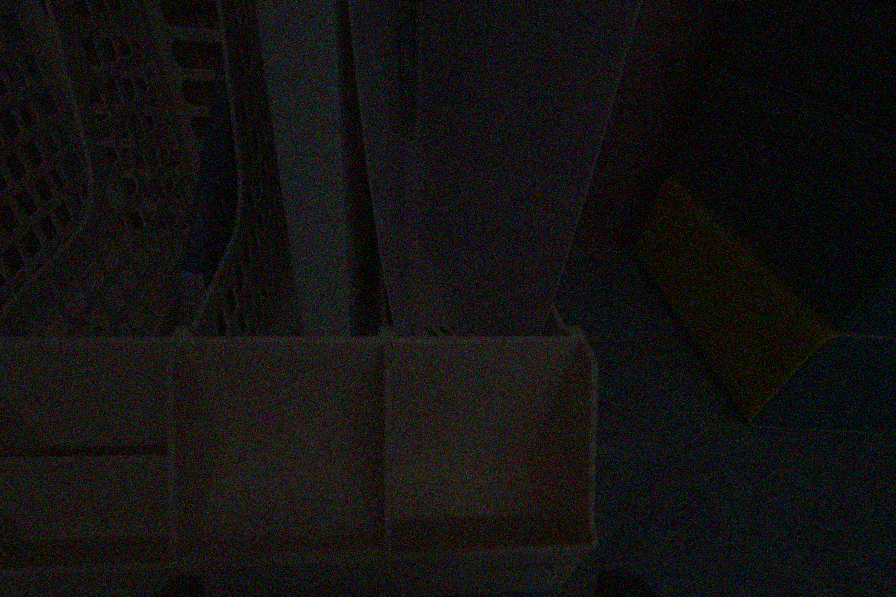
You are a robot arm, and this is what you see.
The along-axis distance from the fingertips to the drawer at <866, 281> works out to 14cm.
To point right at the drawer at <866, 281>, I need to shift 24cm to the right and 3cm up.
